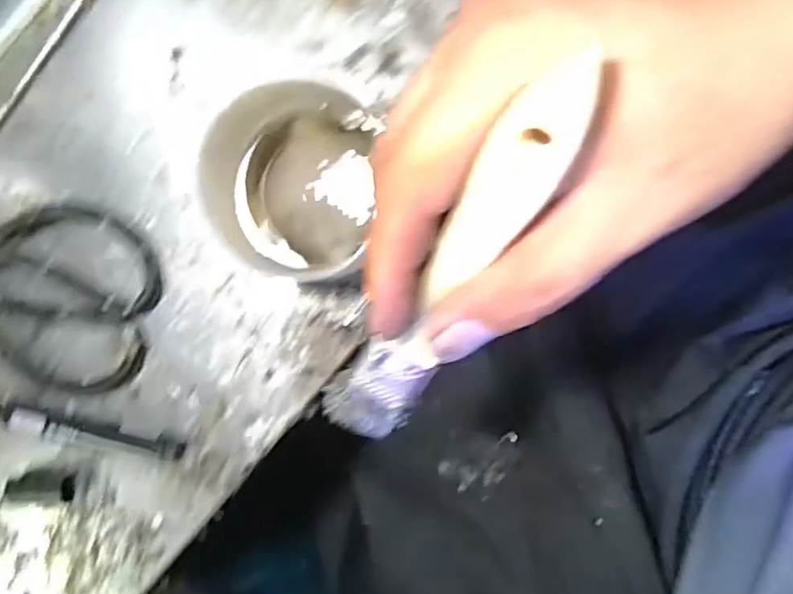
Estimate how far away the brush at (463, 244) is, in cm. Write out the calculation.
Edges: (595, 49), (350, 431)
Actual size across the line of sight ≈ 13.0 cm
Apparent size = √((595 − 350)² + (431 − 49)²) = 454 px
Focal length ≈ 640 px
Depth = focal length × actual size / apparent size = 640 × 13.0 / 454 = 18.3 cm
